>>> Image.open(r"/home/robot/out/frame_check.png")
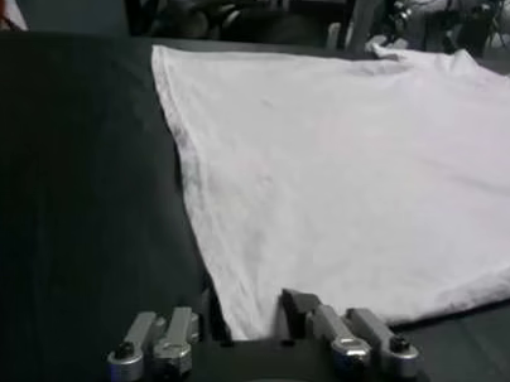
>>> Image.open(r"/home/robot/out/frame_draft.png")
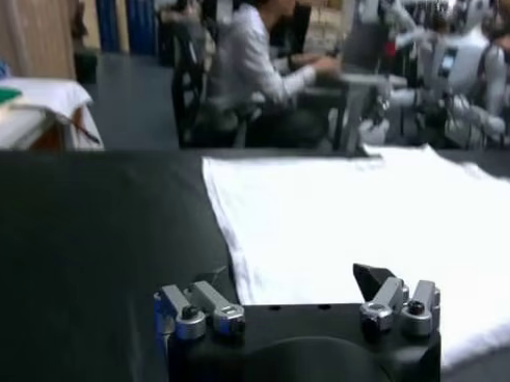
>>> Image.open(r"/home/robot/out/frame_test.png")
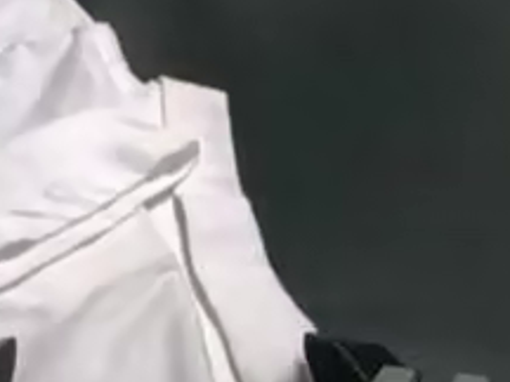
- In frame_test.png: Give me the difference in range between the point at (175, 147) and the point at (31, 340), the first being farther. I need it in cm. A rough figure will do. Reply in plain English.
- How much farther the point at (175, 147) is than the point at (31, 340) from the camera: 7 cm.
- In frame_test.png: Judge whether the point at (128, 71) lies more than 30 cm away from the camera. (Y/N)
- Y
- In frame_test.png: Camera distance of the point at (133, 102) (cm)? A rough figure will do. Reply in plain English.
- The point at (133, 102) appears at a camera distance of 38 cm.
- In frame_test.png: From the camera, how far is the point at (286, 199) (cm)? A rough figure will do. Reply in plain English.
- Judging by eye, the point at (286, 199) is 33 cm from the camera.
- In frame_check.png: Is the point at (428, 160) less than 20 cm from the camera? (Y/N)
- N
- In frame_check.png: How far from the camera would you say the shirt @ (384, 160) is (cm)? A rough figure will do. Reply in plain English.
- The shirt @ (384, 160) lies at roughly 37 cm from the camera.
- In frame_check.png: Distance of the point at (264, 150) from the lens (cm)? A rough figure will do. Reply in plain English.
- The distance between the lens and the point at (264, 150) is 36 cm.
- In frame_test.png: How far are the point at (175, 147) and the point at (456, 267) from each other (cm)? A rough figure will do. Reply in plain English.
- The distance separating the point at (175, 147) and the point at (456, 267) is roughly 12 cm.
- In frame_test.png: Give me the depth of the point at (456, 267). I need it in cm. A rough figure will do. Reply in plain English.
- The picture puts the point at (456, 267) at a depth of 30 cm.
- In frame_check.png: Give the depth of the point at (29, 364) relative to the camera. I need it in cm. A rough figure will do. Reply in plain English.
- From the lens, the point at (29, 364) is about 20 cm away.
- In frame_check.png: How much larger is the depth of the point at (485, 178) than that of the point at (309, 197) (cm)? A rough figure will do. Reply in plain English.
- Depth-wise, the point at (485, 178) exceeds the point at (309, 197) by 5 cm.
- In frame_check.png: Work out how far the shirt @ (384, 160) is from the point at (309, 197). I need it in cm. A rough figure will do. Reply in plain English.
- The point at (309, 197) lies at a distance from the shirt @ (384, 160) of about 9 cm.
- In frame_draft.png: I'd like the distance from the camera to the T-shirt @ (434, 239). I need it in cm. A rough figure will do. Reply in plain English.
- The distance between the lens and the T-shirt @ (434, 239) is 44 cm.
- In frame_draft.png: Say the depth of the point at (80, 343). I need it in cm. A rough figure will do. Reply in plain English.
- The estimated depth of the point at (80, 343) from the camera is 31 cm.
